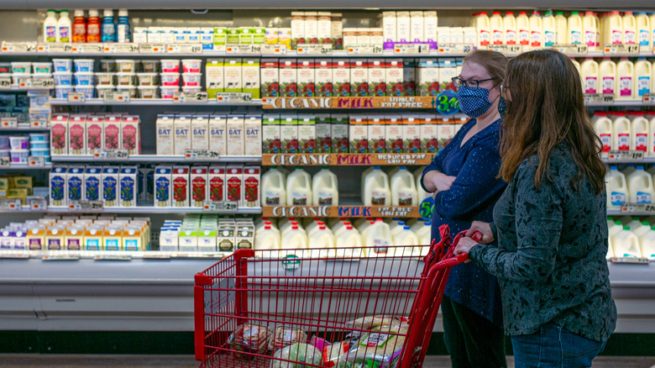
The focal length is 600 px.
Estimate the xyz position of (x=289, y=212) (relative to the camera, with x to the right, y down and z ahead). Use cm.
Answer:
(-25, 18, 386)

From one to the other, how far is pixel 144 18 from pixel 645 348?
156 inches

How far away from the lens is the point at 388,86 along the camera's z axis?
389 centimetres

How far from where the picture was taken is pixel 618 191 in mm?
3992

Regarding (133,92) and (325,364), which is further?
(133,92)

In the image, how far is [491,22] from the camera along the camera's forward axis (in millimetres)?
3932

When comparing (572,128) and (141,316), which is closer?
(572,128)

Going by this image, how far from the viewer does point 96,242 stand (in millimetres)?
3791

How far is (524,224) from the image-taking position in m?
1.50

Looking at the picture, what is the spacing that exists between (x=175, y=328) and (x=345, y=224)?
4.10ft

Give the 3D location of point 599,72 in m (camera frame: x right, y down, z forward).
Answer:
(1.81, -0.74, 3.98)

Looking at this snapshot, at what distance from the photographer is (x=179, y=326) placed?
11.8 ft

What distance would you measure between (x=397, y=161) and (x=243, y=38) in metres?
1.28

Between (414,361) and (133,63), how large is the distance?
9.69 ft

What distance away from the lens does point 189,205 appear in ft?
12.9

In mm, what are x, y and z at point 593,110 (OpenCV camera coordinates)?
(1919, -531, 4309)

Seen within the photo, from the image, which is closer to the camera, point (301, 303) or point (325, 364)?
point (325, 364)

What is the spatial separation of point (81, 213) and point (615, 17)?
387 cm

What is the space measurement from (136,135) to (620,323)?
10.6 feet

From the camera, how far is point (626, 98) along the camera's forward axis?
3.97 metres

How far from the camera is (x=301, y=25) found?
151 inches
